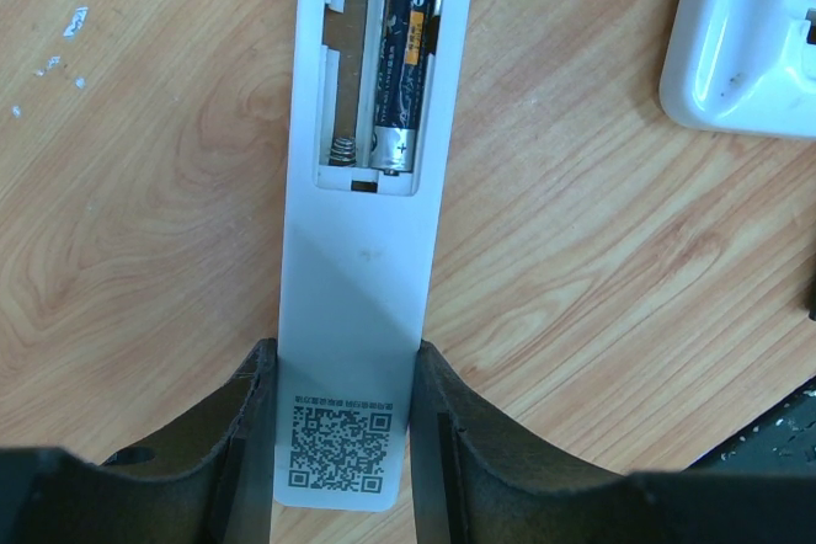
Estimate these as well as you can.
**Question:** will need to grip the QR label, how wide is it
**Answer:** 24 mm

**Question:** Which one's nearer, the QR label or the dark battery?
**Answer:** the dark battery

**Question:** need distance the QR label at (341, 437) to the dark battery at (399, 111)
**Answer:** 80 mm

